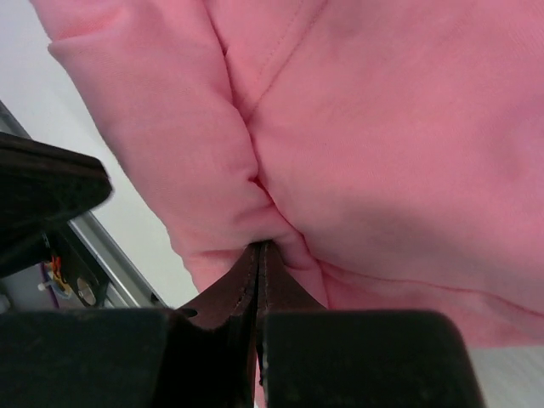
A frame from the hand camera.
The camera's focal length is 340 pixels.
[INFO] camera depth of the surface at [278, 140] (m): 0.129
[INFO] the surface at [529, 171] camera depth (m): 0.090
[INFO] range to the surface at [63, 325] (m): 0.033
